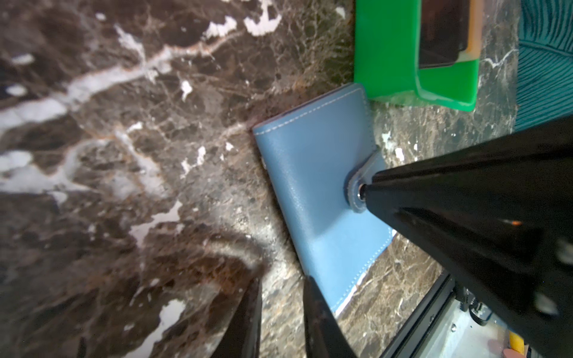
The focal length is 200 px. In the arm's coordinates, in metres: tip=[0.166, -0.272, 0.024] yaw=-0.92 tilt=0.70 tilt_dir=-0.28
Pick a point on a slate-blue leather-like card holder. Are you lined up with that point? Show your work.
Slate-blue leather-like card holder: pixel (315, 143)
Spot straight below the gripper: (263, 274)
Offset right in the image ≈ 0.019 m
Offset up in the image ≈ 0.065 m
Image right, in the arm's axes = (cos(yaw), sin(yaw)) = (cos(-0.92), sin(-0.92)) = (0.606, -0.796)
Image up, in the arm's axes = (-sin(yaw), cos(yaw)) = (0.796, 0.606)
Move = offset right × image right + offset up × image up = 0.019 × (0.606, -0.796) + 0.065 × (0.796, 0.606) = (0.063, 0.024) m
New position = tip + move = (0.166, -0.272) + (0.063, 0.024) = (0.229, -0.248) m
Length of the move = √(0.063² + 0.024²) = 0.067 m
Lined up (within 0.02 m)? 0.067 ≥ 0.02, so no
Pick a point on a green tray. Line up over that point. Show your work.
Green tray: pixel (391, 76)
Spot straight below the gripper: (263, 274)
Offset right in the image ≈ 0.059 m
Offset up in the image ≈ 0.097 m
Image right, in the arm's axes = (cos(yaw), sin(yaw)) = (cos(-0.92), sin(-0.92)) = (0.606, -0.796)
Image up, in the arm's axes = (-sin(yaw), cos(yaw)) = (0.796, 0.606)
Move = offset right × image right + offset up × image up = 0.059 × (0.606, -0.796) + 0.097 × (0.796, 0.606) = (0.113, 0.012) m
New position = tip + move = (0.166, -0.272) + (0.113, 0.012) = (0.279, -0.260) m
Length of the move = √(0.113² + 0.012²) = 0.114 m
Lined up to begin with (within 0.02 m)? 0.114 ≥ 0.02, so no
